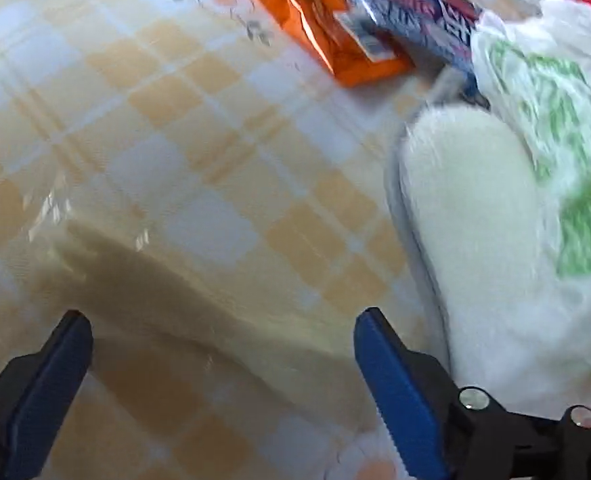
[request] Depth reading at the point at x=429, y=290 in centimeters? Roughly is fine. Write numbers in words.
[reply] fifteen centimetres
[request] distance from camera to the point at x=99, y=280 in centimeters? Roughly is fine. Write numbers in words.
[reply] twelve centimetres
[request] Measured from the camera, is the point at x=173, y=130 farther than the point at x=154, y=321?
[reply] yes
